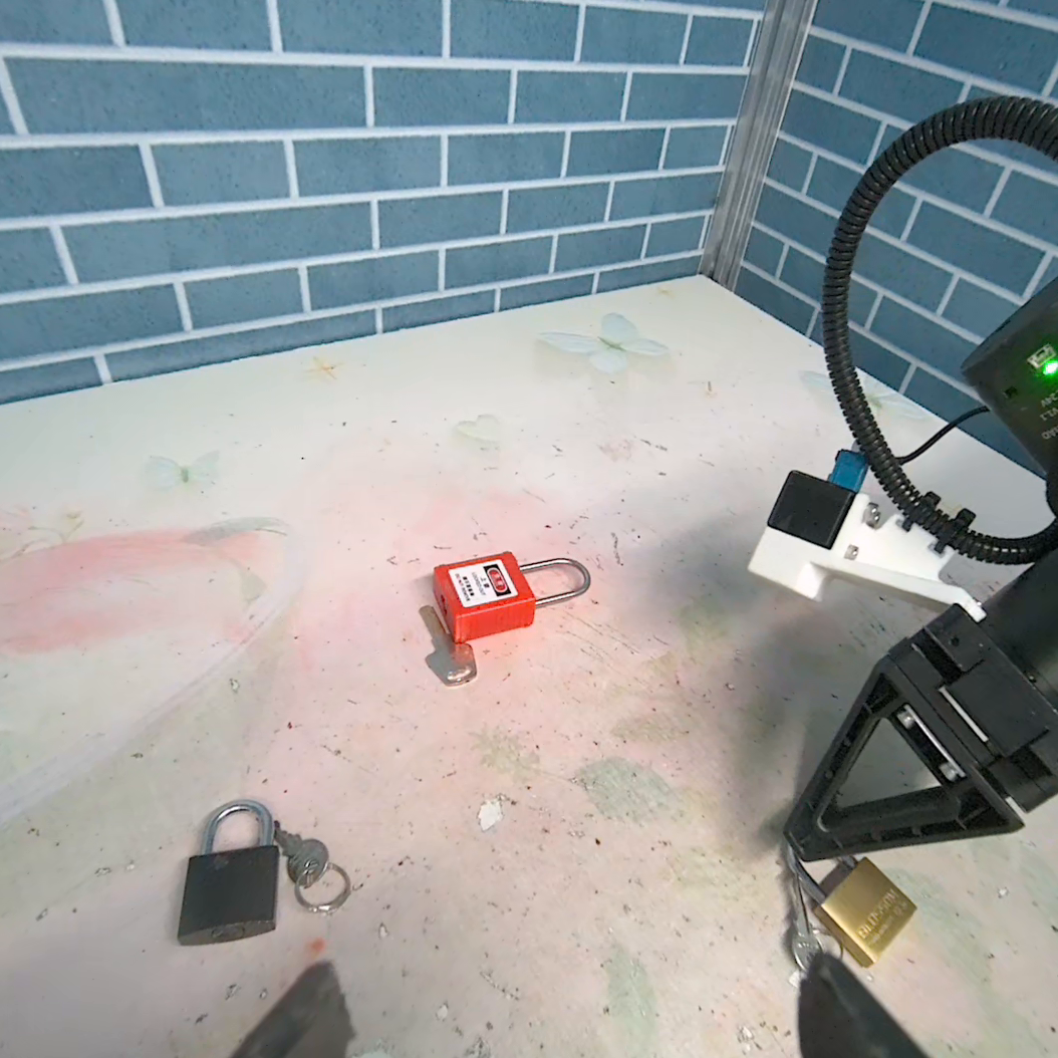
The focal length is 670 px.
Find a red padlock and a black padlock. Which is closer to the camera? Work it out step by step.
Red padlock: pixel (482, 589), depth ≈ 35.8 cm
Black padlock: pixel (227, 911), depth ≈ 24.5 cm
Depths: 24.5 < 35.8
Answer: black padlock
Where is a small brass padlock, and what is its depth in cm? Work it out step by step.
Location: (863, 907)
Endpoints: (836, 934), (890, 879)
Size in the image = √((890 - 836)² + (934 - 879)²) = 77 px
Physical size ≈ 3.4 cm
Distance from the camera = focal length · physical size / size in the image = 670 · 3.4 / 77 = 29.6 cm
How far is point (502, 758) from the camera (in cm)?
31.5
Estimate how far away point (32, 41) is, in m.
0.377
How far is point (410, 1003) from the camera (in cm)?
24.4
